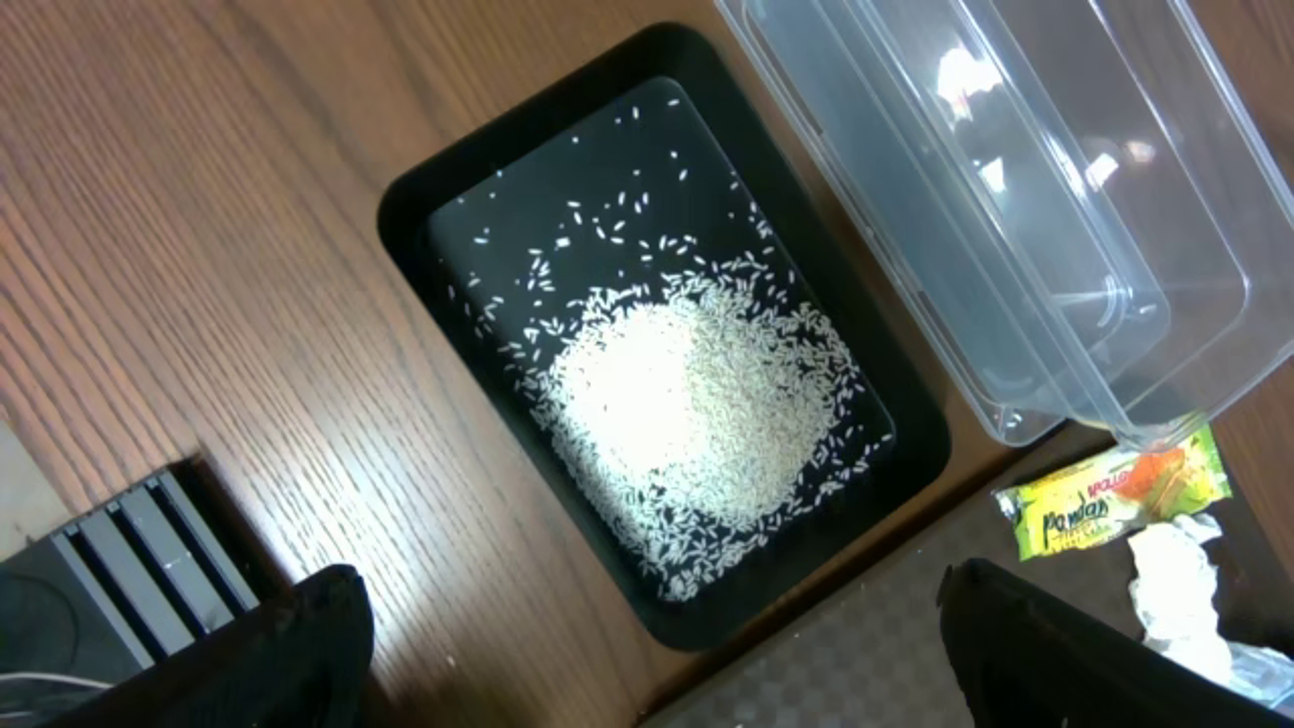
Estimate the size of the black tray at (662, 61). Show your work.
Real span: about 28.9 cm
Edge pixels: (520, 105), (824, 561)
Apparent span = sqrt((824 - 520)^2 + (561 - 105)^2) = 548 px
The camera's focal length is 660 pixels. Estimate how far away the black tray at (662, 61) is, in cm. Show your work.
Distance = focal length * real span / apparent span = 660 * 28.9 / 548 = 34.8 cm
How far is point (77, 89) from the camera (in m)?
0.32
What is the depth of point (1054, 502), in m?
0.38
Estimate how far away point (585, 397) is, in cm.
34.8
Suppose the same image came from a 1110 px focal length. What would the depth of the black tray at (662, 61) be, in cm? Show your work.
Distance = focal length * real span / apparent span = 1110 * 28.9 / 548 = 58.5 cm
